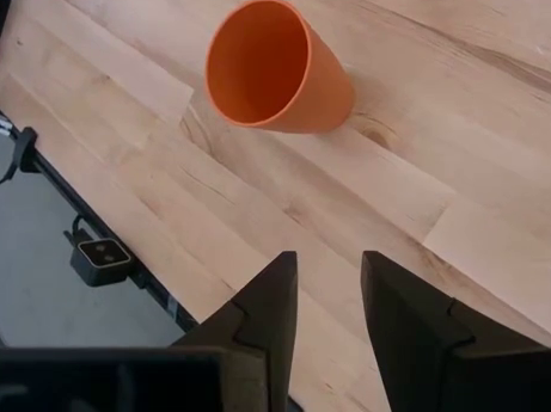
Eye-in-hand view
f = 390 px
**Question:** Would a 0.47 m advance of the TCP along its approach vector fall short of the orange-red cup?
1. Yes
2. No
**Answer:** 2

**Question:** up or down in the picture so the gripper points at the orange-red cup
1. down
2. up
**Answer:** 2

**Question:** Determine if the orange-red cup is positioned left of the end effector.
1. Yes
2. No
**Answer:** 1

